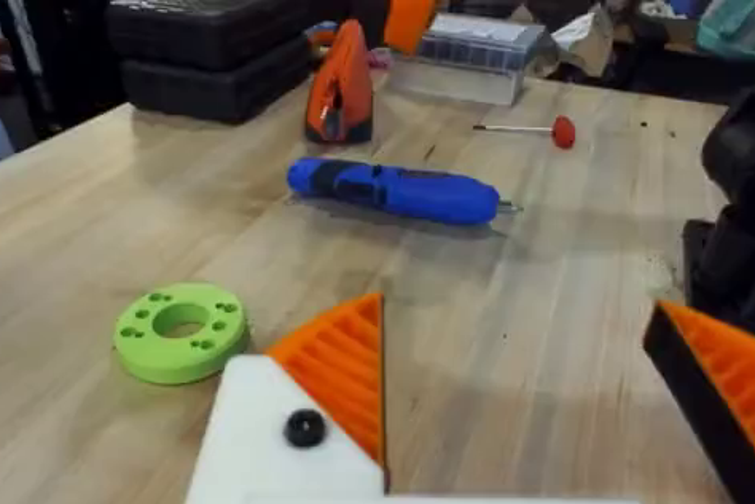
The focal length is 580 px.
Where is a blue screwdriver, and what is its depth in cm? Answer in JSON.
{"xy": [449, 198], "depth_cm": 52.6}
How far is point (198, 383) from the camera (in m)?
0.383
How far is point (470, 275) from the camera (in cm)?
49.0
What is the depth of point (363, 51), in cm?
71.3
